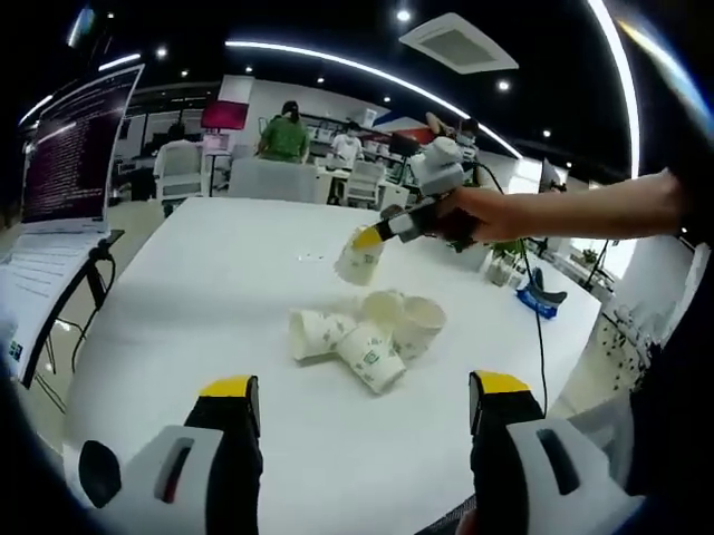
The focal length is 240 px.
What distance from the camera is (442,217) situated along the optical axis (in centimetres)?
31.4

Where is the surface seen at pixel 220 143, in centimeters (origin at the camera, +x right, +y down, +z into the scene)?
(-164.6, -143.8, 207.2)

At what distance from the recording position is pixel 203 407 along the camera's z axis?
0.218 feet

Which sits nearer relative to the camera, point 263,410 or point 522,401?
point 522,401

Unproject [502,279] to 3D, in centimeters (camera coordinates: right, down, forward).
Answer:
(52.5, 4.3, 77.3)

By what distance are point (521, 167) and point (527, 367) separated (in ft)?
20.985

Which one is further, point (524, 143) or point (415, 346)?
point (524, 143)

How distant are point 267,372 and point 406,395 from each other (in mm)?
201

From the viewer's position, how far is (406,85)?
3310 millimetres

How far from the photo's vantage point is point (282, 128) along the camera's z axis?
1.844 meters

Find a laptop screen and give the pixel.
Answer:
(73, 156)

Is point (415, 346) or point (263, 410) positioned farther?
point (415, 346)

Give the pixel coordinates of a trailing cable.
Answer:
[96,279]

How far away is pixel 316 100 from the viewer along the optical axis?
4.020 m

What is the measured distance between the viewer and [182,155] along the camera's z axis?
1.424 metres

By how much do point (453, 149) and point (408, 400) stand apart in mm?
357

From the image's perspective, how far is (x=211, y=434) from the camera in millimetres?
51

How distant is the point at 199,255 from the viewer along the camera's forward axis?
47.9 centimetres

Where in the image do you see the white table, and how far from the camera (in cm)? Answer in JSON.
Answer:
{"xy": [223, 291], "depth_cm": 40.0}

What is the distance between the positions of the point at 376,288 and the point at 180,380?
0.453 meters
